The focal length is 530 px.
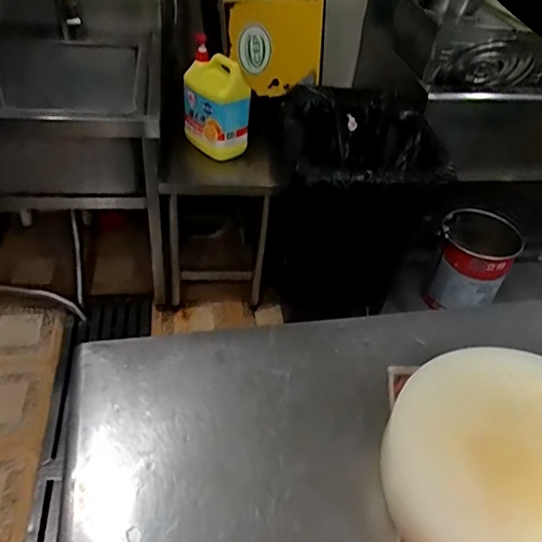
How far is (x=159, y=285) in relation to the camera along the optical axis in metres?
1.78

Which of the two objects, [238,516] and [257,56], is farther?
[257,56]

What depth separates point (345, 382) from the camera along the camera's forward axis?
2.617 feet

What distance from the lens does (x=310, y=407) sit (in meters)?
0.76

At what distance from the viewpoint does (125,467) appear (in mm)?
677

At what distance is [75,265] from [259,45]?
1088 millimetres

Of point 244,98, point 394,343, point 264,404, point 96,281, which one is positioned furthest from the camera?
point 96,281

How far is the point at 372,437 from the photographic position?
0.73 metres

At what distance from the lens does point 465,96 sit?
1.82 meters

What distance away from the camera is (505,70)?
1.76 m

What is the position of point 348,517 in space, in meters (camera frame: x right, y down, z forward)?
(0.095, 0.300, 0.646)

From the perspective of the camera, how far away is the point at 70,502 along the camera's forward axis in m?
0.64

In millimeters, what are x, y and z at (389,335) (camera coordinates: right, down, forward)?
(199, 108, 889)

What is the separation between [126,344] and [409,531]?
0.47 meters

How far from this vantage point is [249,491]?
2.164 feet

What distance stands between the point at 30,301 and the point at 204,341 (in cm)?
118.5

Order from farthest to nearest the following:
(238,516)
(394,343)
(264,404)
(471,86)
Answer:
1. (471,86)
2. (394,343)
3. (264,404)
4. (238,516)

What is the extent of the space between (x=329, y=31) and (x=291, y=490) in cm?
205.4

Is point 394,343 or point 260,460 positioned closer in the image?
point 260,460

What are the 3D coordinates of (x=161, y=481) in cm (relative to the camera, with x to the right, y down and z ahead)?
(-13.8, 26.6, 67.2)

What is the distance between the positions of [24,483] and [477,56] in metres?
1.83

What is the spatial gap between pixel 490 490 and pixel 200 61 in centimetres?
134.8

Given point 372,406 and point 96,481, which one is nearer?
point 96,481
